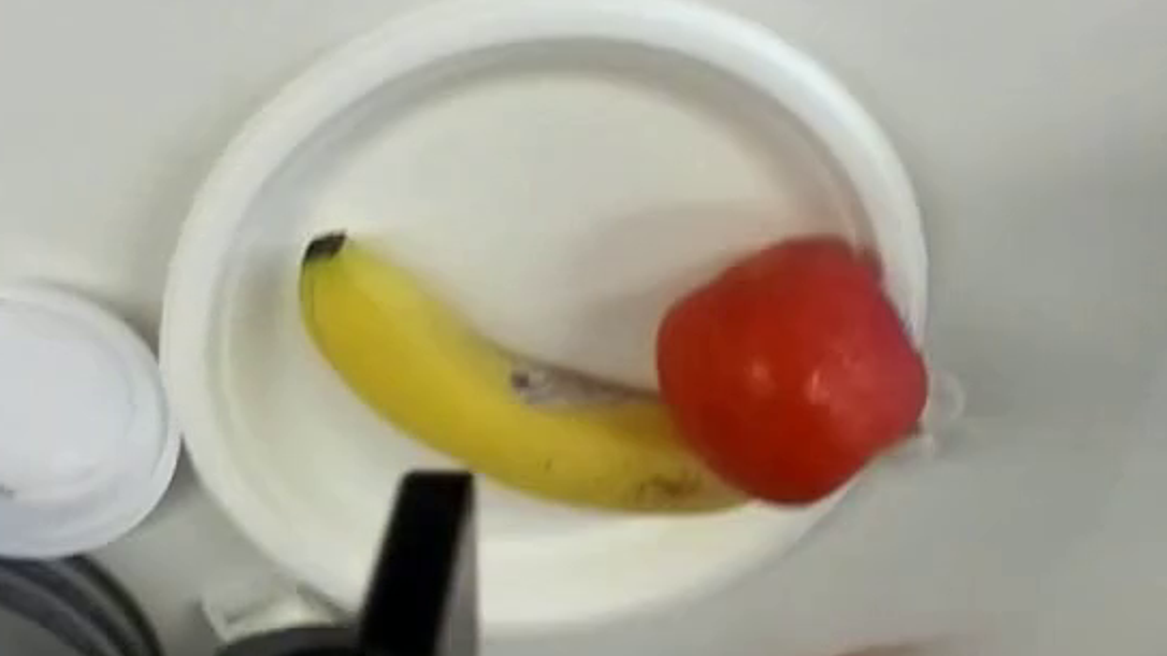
Is the red fruit located at (794,383) too wide to fit between gripper fingers that open to 10 cm? Format: JSON
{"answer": false}
To bring the banana to the red fruit located at (794,383), is the motion to the right or to the left in the image? Format: JSON
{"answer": "right"}
Which is it in the photo: is the red fruit located at (794,383) to the left or to the right of the fruit plate located at (564,136)? Format: JSON
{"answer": "right"}
To put the fruit plate located at (564,136) at the red fruit located at (794,383), which way in the frame must it move? Answer with up or down. Format: JSON
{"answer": "down"}
Which way, up or down in the image, would the banana have to slide to end up at the fruit plate located at (564,136)? Format: JSON
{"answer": "up"}
